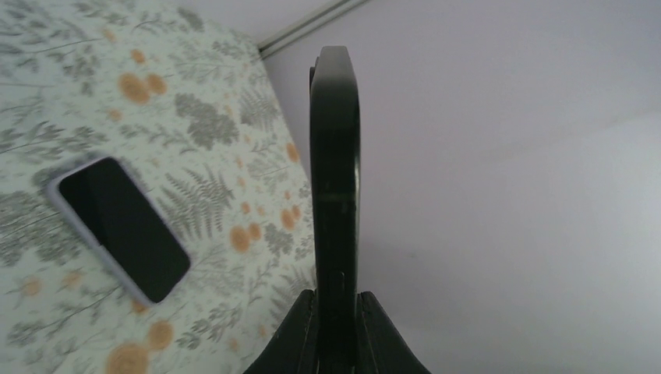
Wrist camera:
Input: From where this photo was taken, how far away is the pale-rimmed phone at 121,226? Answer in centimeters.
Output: 32.6 centimeters
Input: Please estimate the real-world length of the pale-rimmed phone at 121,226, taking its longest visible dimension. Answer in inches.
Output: 5.9 inches
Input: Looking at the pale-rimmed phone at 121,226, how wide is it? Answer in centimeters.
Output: 7.3 centimeters
